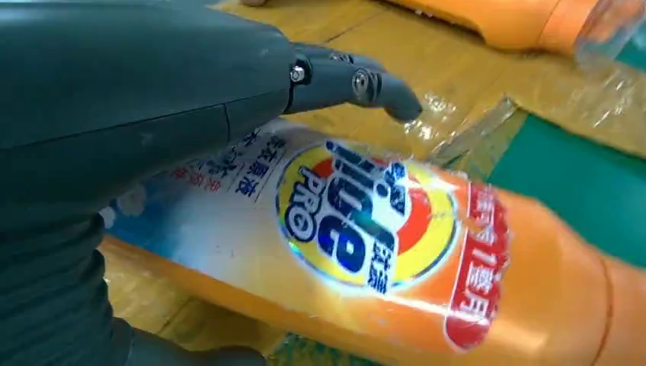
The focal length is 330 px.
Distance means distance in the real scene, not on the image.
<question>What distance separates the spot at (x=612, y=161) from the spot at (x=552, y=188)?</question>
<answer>Around 5.0 centimetres, point to point.</answer>
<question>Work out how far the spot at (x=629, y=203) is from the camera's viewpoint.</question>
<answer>17.5 centimetres, roughly.</answer>
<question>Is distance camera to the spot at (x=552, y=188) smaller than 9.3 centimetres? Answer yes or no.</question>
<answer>no</answer>
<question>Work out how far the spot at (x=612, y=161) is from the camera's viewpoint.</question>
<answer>Maybe 19.3 centimetres.</answer>
